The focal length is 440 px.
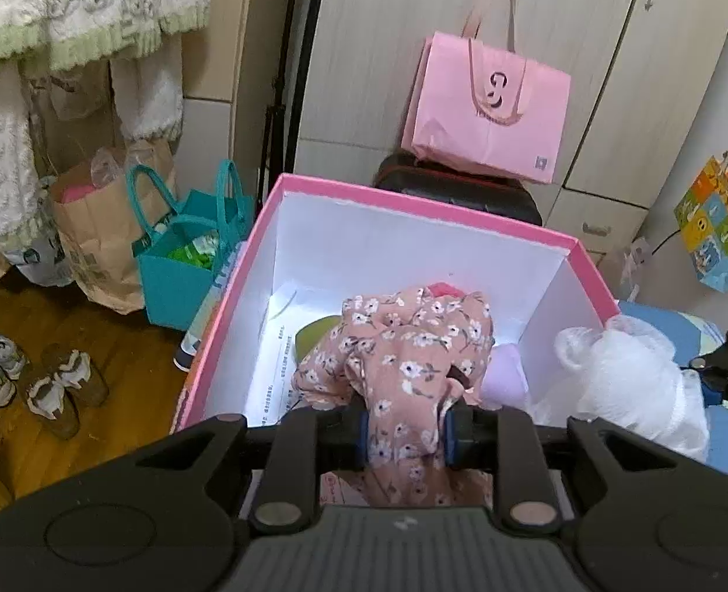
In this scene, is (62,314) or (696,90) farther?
(62,314)

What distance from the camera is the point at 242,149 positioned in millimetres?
1105

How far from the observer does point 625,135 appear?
933mm

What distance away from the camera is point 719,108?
0.80 metres

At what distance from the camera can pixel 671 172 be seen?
1.01m

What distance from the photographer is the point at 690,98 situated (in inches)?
33.11

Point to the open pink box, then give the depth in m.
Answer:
(419, 204), 0.262 m

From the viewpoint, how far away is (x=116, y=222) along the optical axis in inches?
31.58

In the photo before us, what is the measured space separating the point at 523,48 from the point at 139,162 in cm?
88.3

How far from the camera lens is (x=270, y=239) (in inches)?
9.99

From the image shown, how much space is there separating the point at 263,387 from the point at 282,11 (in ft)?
3.55

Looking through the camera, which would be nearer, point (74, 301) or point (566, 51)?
point (566, 51)

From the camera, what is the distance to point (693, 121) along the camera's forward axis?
906 mm

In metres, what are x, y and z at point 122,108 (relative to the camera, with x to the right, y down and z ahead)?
(-0.577, -0.429, 0.839)

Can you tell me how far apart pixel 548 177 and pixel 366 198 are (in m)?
0.71

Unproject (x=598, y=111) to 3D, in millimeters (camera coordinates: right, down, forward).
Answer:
(572, -458, 895)

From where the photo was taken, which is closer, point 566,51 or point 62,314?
point 566,51

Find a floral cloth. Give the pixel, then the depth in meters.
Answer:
(405, 368), 0.119 meters

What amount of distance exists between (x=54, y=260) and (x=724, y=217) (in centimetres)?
156.1
